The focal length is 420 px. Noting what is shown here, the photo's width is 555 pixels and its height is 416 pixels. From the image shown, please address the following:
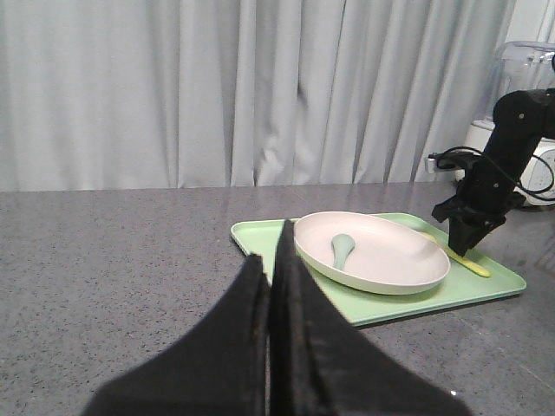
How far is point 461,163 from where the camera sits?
2.060 feet

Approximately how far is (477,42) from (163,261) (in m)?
0.878

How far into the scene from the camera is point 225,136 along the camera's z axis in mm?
837

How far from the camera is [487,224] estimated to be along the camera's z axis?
2.024 ft

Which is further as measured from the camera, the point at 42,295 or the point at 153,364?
the point at 42,295

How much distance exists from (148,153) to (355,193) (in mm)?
442

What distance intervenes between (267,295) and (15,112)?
71.4 cm

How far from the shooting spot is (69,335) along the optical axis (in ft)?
1.335

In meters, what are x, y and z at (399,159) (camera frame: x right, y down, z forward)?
(0.299, -0.071, 1.052)

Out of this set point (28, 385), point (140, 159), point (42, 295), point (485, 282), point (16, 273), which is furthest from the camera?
point (140, 159)

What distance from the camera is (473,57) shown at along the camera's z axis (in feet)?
3.335

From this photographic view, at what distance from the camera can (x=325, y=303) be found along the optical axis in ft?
0.290

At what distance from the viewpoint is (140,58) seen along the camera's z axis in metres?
0.714

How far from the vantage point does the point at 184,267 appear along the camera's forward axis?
0.552 m

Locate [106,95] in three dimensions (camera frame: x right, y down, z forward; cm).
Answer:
(-28.7, -15.5, 71.5)

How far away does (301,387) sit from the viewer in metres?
0.067

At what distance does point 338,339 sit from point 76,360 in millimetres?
381

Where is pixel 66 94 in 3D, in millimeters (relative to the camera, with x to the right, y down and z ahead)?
(-343, -153, 693)

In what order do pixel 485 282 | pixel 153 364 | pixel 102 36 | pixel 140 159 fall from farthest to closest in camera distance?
1. pixel 140 159
2. pixel 102 36
3. pixel 485 282
4. pixel 153 364

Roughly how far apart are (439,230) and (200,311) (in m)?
0.476

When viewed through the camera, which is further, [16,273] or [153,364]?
[16,273]

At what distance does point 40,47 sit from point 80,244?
320mm

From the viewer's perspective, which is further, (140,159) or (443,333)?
(140,159)
